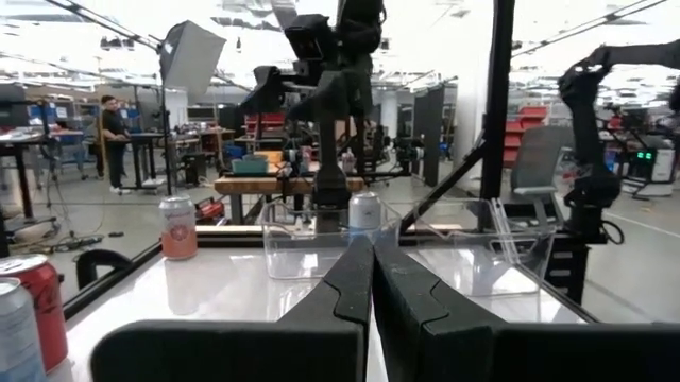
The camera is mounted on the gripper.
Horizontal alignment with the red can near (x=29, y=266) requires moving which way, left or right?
left

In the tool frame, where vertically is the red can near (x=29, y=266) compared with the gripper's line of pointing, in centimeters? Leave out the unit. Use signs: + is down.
13.7

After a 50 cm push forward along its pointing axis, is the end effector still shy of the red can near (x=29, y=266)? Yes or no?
No

